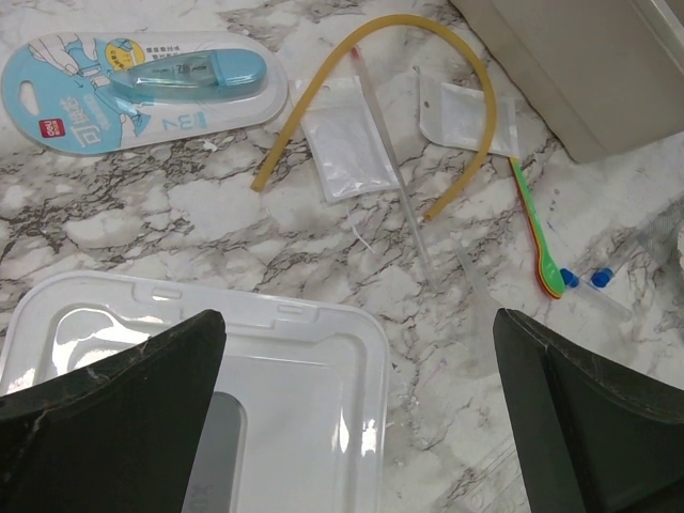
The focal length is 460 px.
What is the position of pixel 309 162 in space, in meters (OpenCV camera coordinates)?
(-0.023, -0.067, 0.337)

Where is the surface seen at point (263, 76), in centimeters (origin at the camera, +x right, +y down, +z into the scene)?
(-5.3, -12.4, 32.5)

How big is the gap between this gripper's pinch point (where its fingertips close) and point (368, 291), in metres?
0.182

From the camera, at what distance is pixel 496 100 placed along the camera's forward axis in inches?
15.64

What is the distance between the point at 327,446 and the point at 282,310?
88mm

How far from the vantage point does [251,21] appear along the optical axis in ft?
1.142

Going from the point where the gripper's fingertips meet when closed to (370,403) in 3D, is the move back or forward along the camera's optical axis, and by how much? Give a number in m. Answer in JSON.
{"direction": "forward", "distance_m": 0.150}

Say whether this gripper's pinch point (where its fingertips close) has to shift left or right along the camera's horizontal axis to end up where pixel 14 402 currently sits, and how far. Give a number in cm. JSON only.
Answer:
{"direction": "left", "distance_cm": 6.1}

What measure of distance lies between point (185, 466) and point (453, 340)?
253 millimetres

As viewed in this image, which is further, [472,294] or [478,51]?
[478,51]

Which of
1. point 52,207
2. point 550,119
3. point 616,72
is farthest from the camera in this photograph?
point 550,119

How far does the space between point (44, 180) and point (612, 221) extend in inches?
17.83

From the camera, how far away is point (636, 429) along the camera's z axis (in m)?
0.066

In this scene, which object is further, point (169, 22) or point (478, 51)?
point (478, 51)

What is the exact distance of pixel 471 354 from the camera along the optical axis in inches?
13.55

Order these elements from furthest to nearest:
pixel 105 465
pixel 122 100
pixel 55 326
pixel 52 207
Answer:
pixel 122 100 > pixel 52 207 > pixel 55 326 > pixel 105 465

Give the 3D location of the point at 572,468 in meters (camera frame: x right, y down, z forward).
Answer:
(0.046, 0.043, 0.088)

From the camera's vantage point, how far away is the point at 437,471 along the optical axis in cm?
31.6

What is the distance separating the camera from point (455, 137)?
1.231ft

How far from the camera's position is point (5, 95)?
11.29 inches

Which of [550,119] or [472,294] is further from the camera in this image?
[550,119]

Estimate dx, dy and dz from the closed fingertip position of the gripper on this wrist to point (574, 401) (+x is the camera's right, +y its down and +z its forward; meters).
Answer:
(0.040, 0.008, -0.062)

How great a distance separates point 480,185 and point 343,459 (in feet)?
0.780

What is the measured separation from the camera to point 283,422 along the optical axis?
0.920ft

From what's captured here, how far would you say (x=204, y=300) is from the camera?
284 mm

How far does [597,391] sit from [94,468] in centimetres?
9.0

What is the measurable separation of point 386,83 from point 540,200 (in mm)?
168
